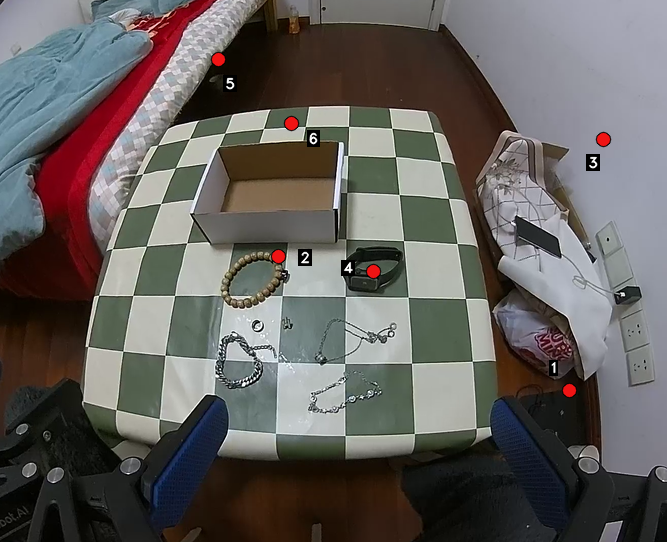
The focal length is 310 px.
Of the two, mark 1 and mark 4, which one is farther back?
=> Mark 1 lies farther out.
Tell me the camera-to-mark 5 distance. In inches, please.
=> The depth is 62.0in.
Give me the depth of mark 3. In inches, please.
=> That's 23.3in.
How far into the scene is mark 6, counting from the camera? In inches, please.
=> Around 20.8in.
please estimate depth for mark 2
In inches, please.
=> 15.9in.
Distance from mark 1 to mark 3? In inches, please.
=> Roughly 30.2in in a straight line.
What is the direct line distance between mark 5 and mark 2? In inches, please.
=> About 75.3in.
